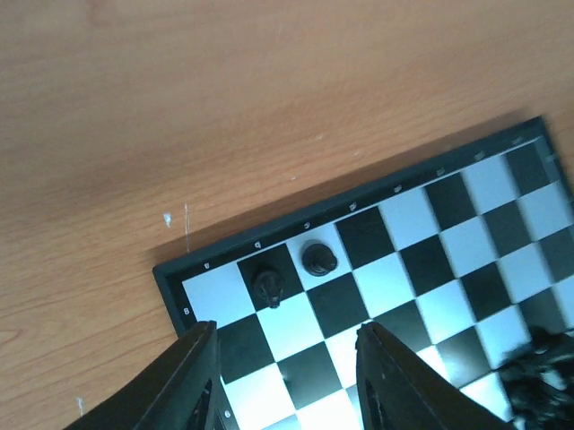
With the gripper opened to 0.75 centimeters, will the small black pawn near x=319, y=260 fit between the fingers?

no

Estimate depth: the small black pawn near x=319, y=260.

From the viewpoint of this photo, the small black pawn near x=319, y=260 is 20.3 centimeters away.

